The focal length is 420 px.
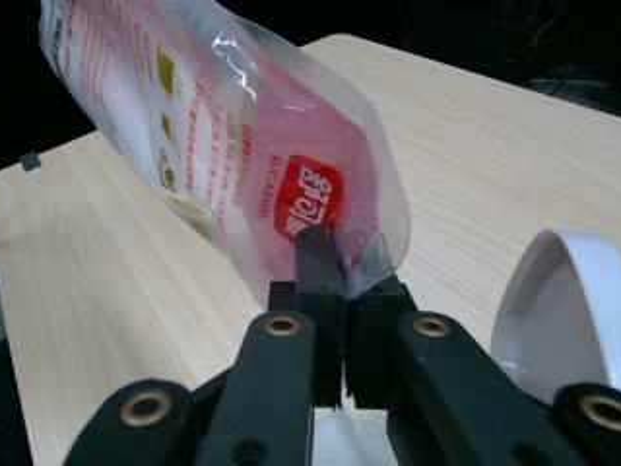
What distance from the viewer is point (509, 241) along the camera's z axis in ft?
1.13

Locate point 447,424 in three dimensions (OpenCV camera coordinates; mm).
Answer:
(18, 25, 56)

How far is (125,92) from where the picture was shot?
16.3 centimetres

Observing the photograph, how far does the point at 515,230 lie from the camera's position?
0.35 metres

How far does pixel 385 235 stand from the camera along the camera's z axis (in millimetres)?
95

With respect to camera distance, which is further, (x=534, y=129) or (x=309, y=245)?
(x=534, y=129)

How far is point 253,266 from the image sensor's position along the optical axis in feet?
0.51

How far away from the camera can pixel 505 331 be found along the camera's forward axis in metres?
0.16

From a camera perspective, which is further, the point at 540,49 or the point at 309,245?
the point at 540,49

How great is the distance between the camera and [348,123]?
0.343ft

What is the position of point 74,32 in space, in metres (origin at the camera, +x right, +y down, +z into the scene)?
(-0.095, -0.081, 0.166)

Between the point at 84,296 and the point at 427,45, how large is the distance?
1.56 meters

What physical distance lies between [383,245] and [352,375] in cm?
2.8

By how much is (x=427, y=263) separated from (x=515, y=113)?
25.2cm

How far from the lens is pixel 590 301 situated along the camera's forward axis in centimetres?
9.0

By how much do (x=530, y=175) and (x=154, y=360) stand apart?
36.4 cm

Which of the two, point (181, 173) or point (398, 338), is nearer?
point (398, 338)
